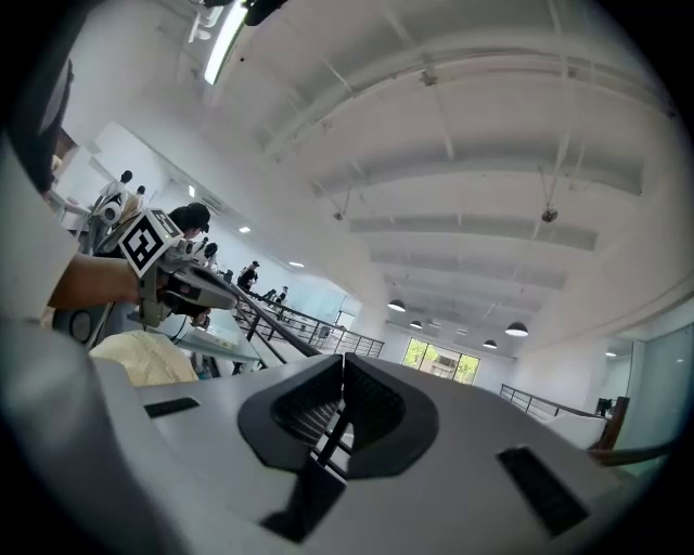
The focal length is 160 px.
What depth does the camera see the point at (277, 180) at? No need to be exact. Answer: Depth: 306 centimeters.
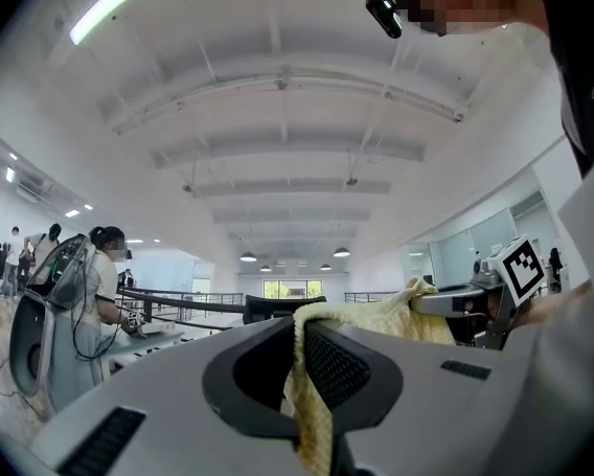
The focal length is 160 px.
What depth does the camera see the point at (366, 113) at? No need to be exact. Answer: Depth: 210 centimeters.
